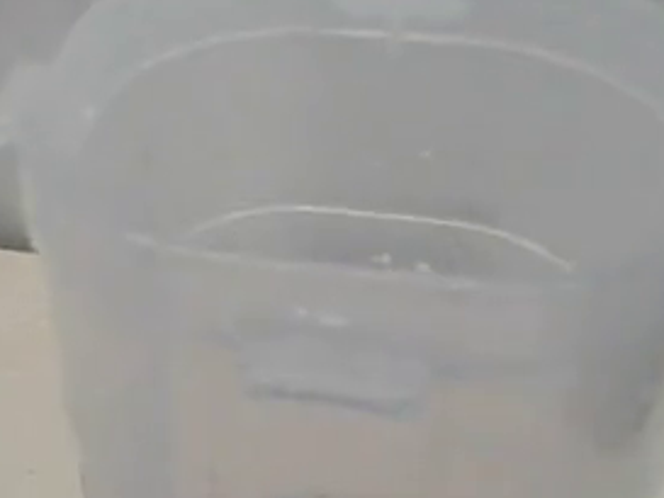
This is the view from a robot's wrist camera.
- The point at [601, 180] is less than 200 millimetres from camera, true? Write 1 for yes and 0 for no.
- 0
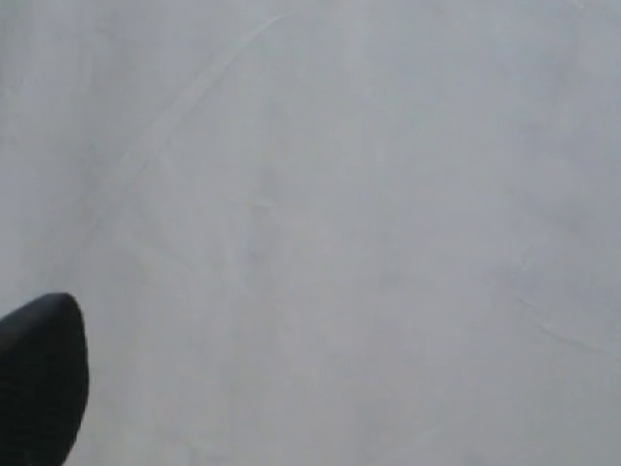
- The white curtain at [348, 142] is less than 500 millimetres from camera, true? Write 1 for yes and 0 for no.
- 0
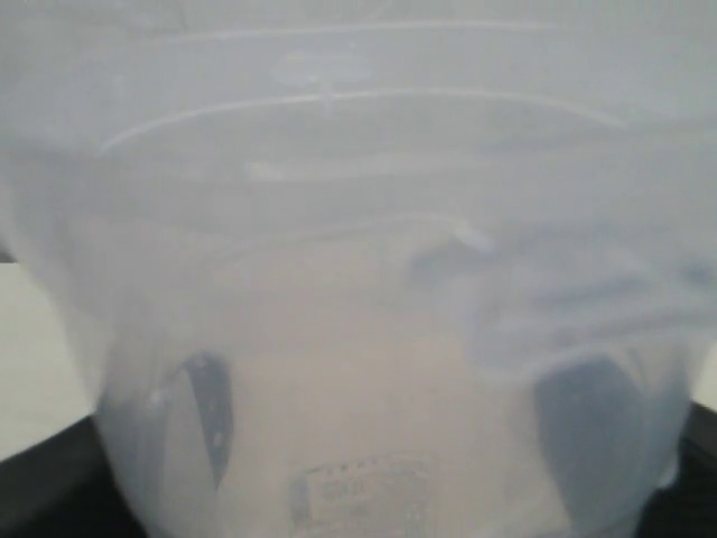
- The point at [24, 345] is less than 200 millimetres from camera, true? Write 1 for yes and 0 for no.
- 0
